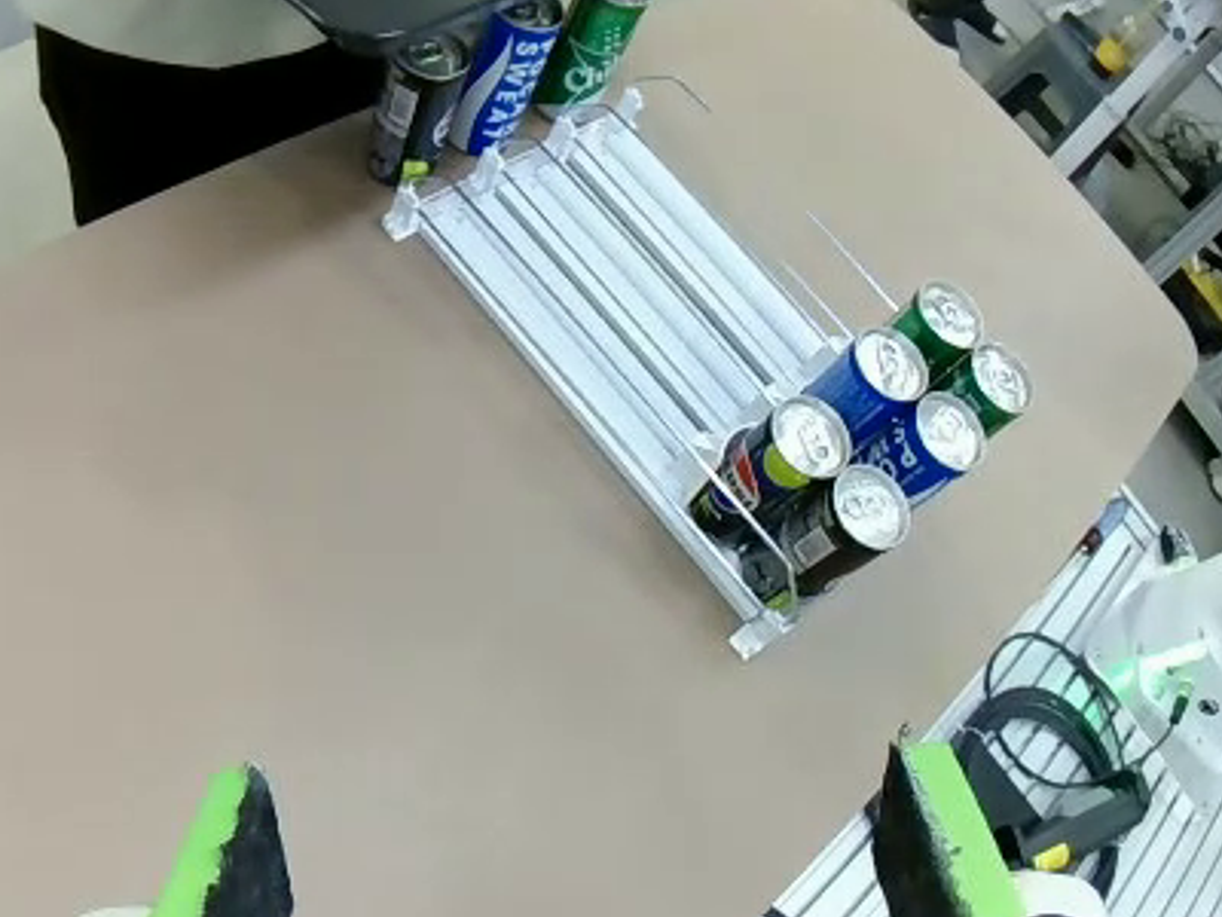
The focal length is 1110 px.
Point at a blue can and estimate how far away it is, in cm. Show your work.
Pixel: (930, 441)
Endpoints: (897, 415), (951, 482)
Size in pixels = √((951 - 897)² + (482 - 415)²) = 86 px
Physical size ≈ 5.1 cm
Distance = focal length · physical size / size in pixels = 1110 · 5.1 / 86 = 65.8 cm
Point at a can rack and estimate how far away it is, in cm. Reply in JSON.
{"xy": [658, 331], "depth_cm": 76.5}
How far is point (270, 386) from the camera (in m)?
0.661
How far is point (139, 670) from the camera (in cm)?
56.6
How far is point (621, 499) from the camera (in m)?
0.703
